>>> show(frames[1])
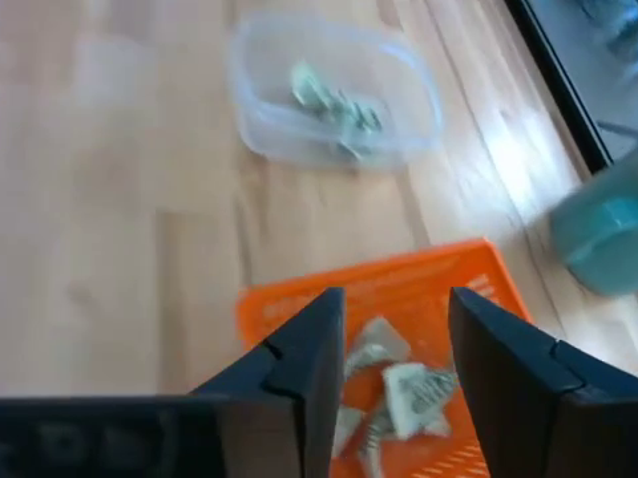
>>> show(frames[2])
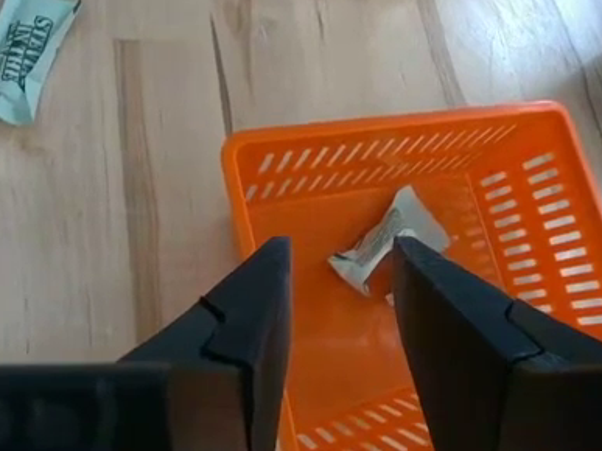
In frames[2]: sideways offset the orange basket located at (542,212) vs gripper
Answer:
0.094 m to the right
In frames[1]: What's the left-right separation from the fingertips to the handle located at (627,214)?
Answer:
0.165 m to the right
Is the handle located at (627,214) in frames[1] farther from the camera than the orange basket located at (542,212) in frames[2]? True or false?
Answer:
true
